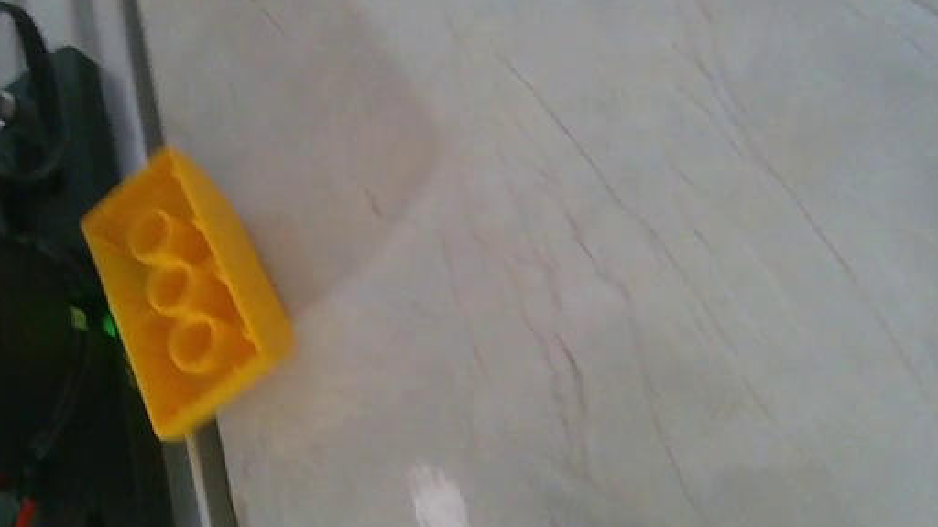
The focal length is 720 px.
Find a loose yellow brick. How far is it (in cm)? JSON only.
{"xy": [187, 291], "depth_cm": 16.1}
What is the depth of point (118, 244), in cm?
17.8
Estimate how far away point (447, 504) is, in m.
0.145
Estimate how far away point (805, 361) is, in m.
0.122
